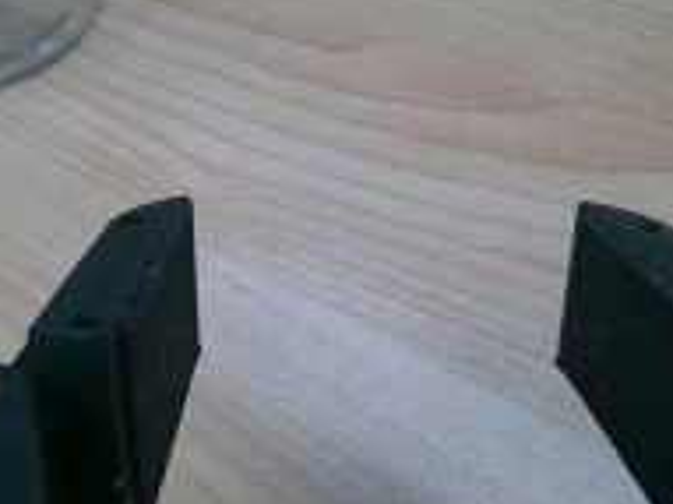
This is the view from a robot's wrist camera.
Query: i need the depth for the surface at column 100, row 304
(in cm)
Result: 7.4
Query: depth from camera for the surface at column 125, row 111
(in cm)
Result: 19.9
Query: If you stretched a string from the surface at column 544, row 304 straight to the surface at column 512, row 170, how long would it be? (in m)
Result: 0.038
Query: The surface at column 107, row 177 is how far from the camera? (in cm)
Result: 18.4
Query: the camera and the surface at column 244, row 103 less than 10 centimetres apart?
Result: no
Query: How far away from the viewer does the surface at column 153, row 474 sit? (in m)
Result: 0.081
